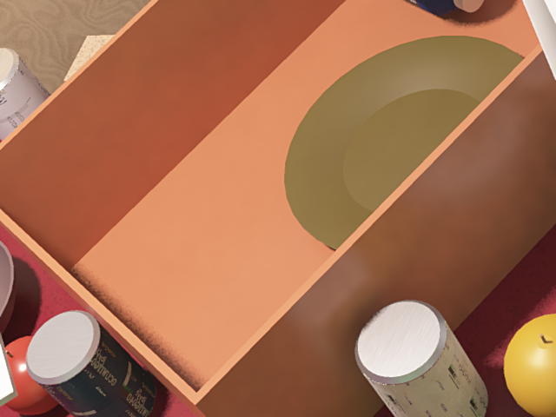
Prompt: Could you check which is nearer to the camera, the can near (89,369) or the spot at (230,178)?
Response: can near (89,369)

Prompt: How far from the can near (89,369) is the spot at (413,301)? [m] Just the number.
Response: 0.30

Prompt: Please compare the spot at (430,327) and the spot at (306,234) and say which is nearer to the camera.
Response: spot at (430,327)

